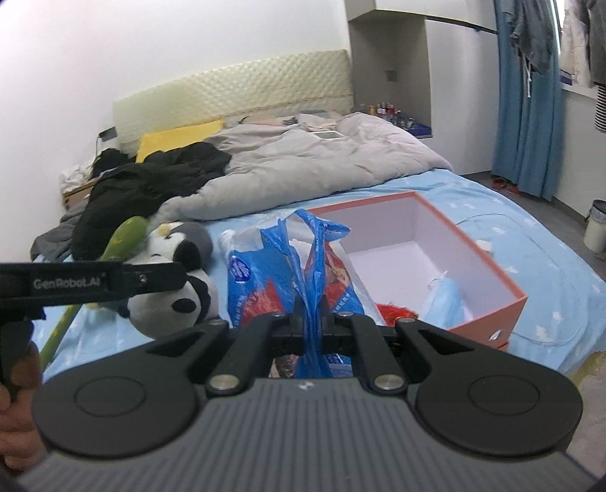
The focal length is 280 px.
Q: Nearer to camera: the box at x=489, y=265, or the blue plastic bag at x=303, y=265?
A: The blue plastic bag
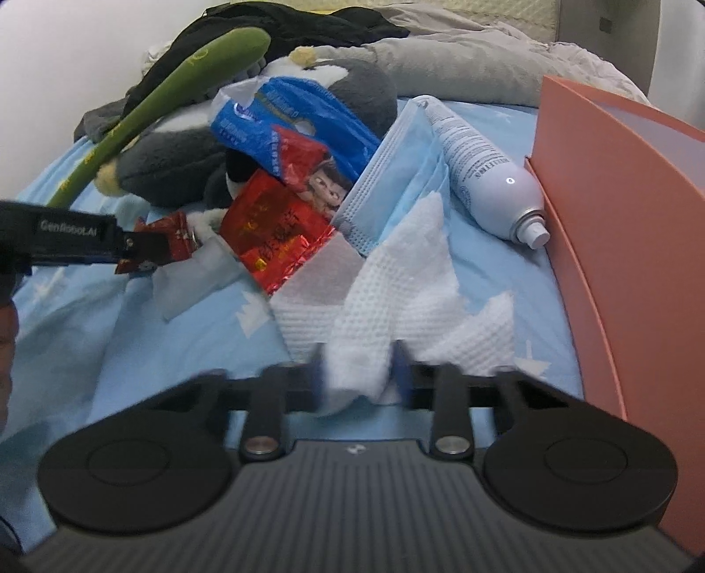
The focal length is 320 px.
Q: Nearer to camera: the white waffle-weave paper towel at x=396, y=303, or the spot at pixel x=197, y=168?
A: The white waffle-weave paper towel at x=396, y=303
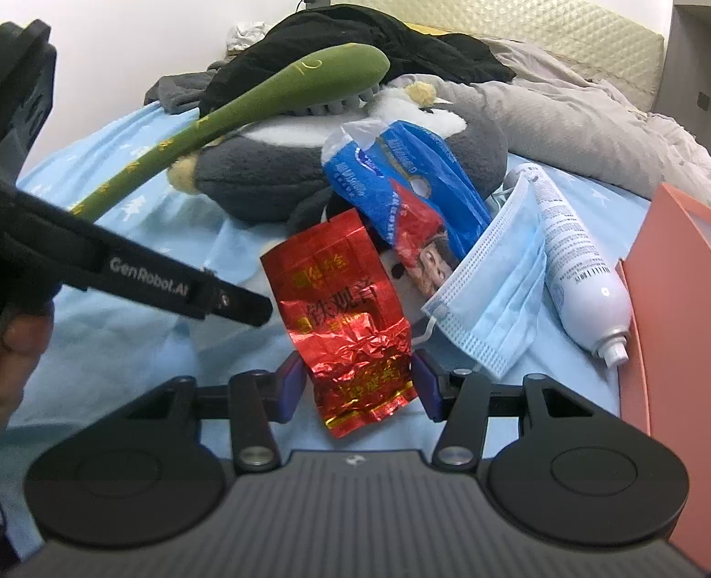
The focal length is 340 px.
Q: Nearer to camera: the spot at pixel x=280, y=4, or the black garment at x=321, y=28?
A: The black garment at x=321, y=28
